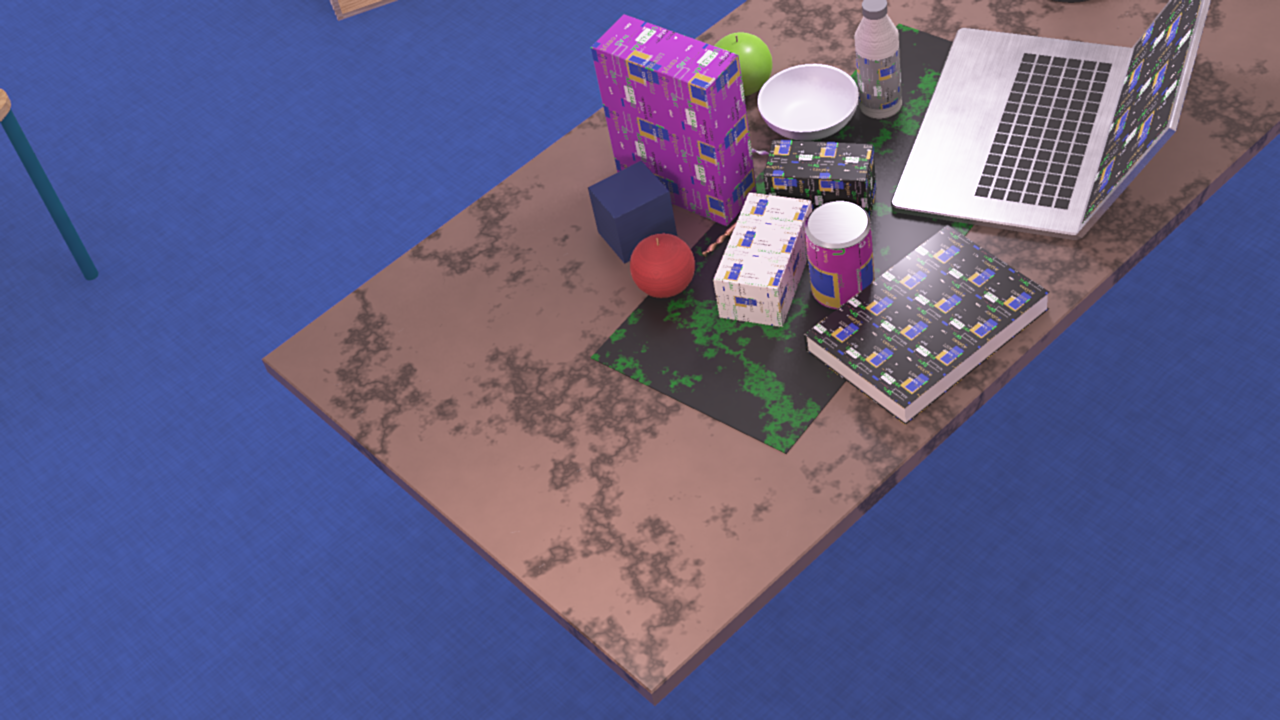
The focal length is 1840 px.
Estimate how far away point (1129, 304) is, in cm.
317.2
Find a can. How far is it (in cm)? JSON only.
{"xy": [839, 252], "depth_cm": 204.8}
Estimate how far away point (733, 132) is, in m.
2.16
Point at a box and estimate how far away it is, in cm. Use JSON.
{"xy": [677, 115], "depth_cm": 214.2}
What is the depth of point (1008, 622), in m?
2.80
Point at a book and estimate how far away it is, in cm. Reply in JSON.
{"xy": [926, 323], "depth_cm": 205.5}
